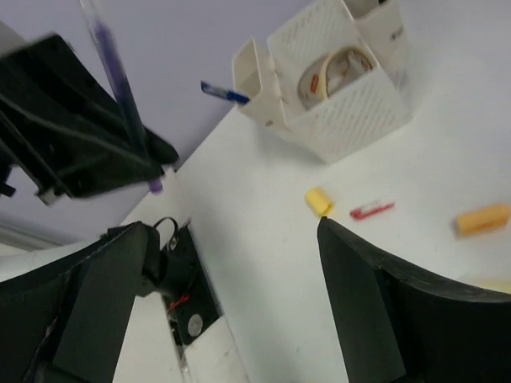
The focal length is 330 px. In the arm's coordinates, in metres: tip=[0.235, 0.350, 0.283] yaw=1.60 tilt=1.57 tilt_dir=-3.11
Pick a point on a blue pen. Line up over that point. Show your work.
Blue pen: pixel (222, 92)
Where the gripper would land: (412, 342)
Gap right in the image: about -0.089 m
Gap up in the image: about 0.274 m
Image right, in the arm's axes = (cos(yaw), sin(yaw)) = (cos(1.60), sin(1.60)) = (-0.029, 1.000)
Image up, in the arm's axes = (-sin(yaw), cos(yaw)) = (-1.000, -0.029)
Move = gap right * image right + gap up * image up = -0.089 * (-0.029, 1.000) + 0.274 * (-1.000, -0.029) = (-0.271, -0.097) m
Target = tip + move = (0.235, 0.350) + (-0.271, -0.097) = (-0.036, 0.253) m
Length of the move = sqrt((-0.271)^2 + (-0.097)^2) = 0.288 m
Lined up already (within 0.02 m)? 0.288 >= 0.02, so no
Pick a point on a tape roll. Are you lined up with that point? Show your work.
Tape roll: pixel (336, 70)
Where the gripper would land: (412, 342)
Gap right in the image: about 0.026 m (measured in the arm's xy plane; from this camera angle, the point appears left of the landing spot)
Gap up in the image: about 0.339 m
Image right, in the arm's axes = (cos(yaw), sin(yaw)) = (cos(1.60), sin(1.60)) = (-0.029, 1.000)
Image up, in the arm's axes = (-sin(yaw), cos(yaw)) = (-1.000, -0.029)
Move = gap right * image right + gap up * image up = 0.026 * (-0.029, 1.000) + 0.339 * (-1.000, -0.029) = (-0.340, 0.016) m
Target = tip + move = (0.235, 0.350) + (-0.340, 0.016) = (-0.105, 0.366) m
Length of the move = sqrt((-0.340)^2 + 0.016^2) = 0.340 m
Lined up (within 0.02 m)? 0.340 >= 0.02, so no
